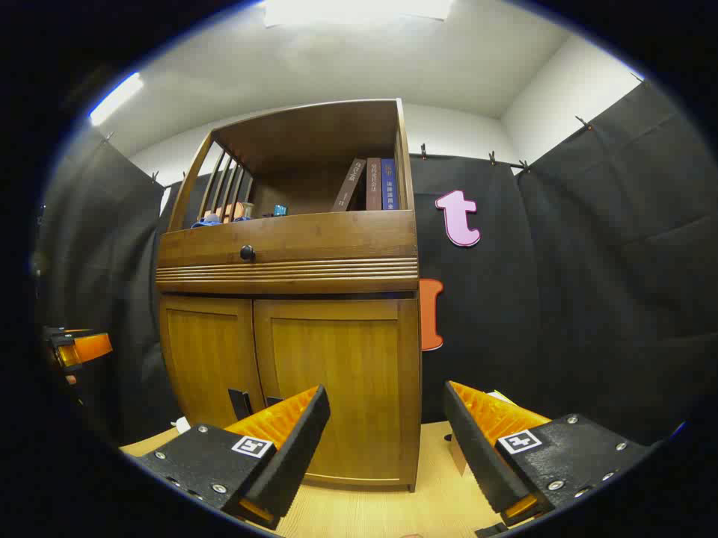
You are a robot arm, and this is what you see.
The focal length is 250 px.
If I'm looking through this camera, how far away is the surface at (351, 217), in m? A rough figure will do.

0.39 meters

which of the surface at (226, 120) and the surface at (416, 310) does the camera see from farther away

the surface at (226, 120)

Which of the surface at (270, 193) and the surface at (182, 261) is the camera farther from?

the surface at (270, 193)

please estimate depth for the surface at (295, 206)
Answer in m. A rough figure will do.

0.83 meters

